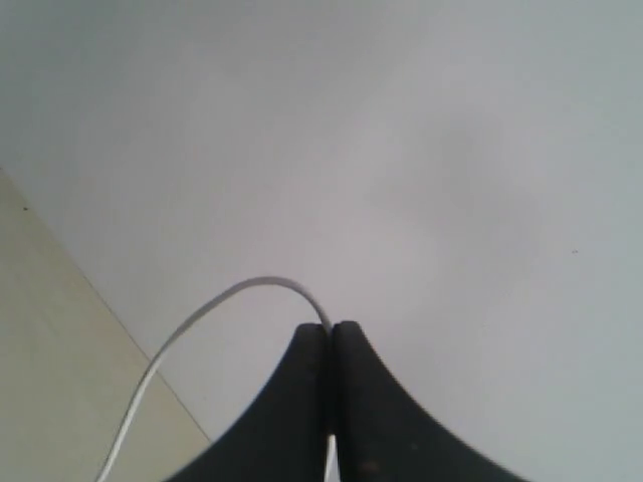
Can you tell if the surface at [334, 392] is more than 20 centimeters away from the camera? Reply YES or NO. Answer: NO
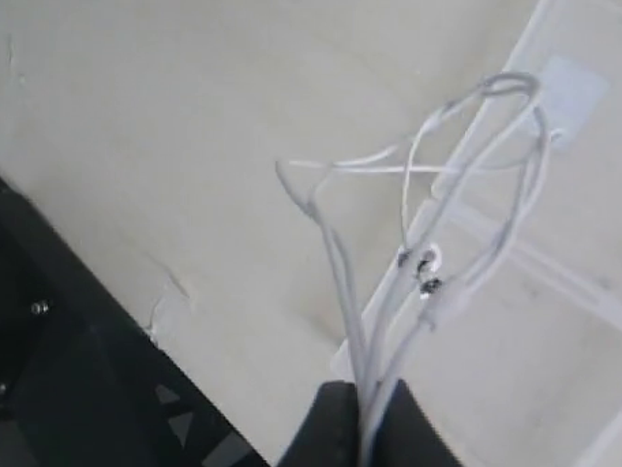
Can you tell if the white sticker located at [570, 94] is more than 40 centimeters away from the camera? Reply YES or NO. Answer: NO
